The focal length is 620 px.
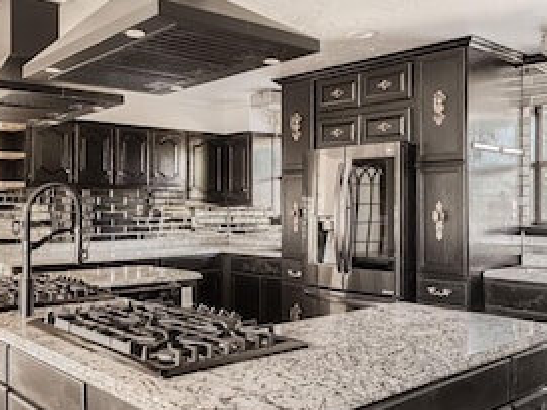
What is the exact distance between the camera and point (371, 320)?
8.08 ft

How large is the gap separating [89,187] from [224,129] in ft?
5.99

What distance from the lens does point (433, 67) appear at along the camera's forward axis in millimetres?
4456

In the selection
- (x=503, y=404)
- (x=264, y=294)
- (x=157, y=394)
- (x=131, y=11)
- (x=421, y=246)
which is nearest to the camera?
(x=157, y=394)

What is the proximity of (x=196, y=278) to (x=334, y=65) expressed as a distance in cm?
218

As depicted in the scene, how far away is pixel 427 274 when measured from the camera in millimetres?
4508

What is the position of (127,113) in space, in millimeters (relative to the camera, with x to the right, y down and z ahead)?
(-1505, -937, 6293)

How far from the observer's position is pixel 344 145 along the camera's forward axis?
4937 millimetres

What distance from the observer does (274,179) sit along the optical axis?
22.9 feet

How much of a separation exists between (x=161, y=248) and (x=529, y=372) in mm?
4759

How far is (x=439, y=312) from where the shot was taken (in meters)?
2.68

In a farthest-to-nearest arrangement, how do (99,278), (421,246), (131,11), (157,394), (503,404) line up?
1. (421,246)
2. (99,278)
3. (503,404)
4. (131,11)
5. (157,394)

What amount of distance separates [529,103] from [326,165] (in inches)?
61.7

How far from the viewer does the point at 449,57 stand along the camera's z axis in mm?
4372

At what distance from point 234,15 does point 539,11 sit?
248 centimetres

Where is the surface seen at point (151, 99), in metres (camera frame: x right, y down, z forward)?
(-1.29, -1.11, 6.47)

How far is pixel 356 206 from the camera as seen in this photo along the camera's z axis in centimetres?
470

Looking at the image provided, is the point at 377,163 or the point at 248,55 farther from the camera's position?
the point at 377,163

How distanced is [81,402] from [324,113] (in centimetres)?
373

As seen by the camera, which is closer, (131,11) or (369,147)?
(131,11)

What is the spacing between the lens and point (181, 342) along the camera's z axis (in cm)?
183

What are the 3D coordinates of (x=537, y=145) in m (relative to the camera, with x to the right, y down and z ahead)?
(1.96, -0.44, 4.83)

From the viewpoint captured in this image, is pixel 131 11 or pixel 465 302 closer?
pixel 131 11
